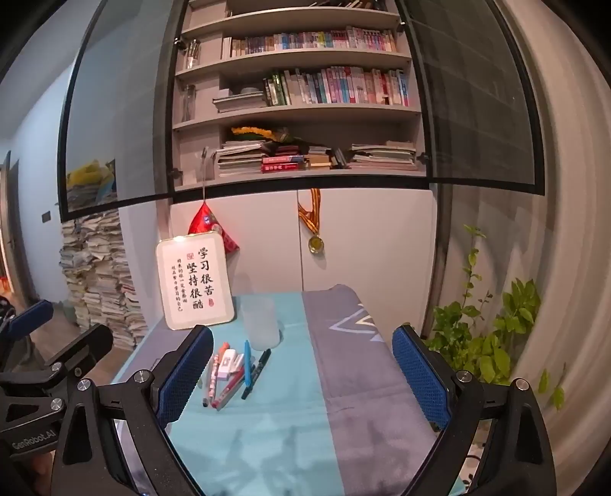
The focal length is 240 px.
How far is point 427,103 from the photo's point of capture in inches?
26.04

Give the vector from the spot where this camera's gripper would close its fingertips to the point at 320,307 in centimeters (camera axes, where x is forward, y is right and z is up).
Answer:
(50.8, 4.5, -9.2)

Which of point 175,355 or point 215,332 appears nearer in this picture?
point 175,355

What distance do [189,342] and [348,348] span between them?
0.426 m

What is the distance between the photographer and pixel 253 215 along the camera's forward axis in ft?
2.711

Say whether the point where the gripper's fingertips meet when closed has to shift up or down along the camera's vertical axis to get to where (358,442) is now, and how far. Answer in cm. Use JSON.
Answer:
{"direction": "down", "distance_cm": 21.6}

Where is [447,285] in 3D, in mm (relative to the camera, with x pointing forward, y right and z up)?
(876, 619, -108)

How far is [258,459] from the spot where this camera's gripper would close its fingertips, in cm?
25.9

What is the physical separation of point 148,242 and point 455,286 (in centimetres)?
126.9

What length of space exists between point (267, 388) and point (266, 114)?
88.6cm

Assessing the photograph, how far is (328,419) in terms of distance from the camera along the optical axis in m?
0.295

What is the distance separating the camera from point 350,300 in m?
0.658

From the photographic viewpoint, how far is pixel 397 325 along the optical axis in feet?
3.136

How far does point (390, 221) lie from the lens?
81.9 centimetres

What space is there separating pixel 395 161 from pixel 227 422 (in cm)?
100.8

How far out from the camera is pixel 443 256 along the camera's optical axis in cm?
86.1

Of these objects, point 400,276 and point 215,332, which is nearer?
point 215,332

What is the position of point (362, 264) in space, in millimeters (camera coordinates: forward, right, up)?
(875, 223, -16)

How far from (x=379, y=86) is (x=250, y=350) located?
1102 mm

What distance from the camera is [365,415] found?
0.294 metres

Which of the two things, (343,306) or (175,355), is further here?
(343,306)

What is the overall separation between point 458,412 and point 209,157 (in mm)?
993

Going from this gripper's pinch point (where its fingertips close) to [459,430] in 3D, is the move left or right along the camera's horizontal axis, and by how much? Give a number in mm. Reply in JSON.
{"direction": "right", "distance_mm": 44}

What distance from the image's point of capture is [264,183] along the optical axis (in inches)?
31.97

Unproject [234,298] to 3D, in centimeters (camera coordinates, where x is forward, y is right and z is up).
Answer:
(70.5, -21.5, -11.7)

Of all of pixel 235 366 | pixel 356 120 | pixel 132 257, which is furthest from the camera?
pixel 356 120

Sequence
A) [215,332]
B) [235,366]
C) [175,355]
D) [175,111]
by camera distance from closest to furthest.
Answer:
[175,355] → [235,366] → [215,332] → [175,111]
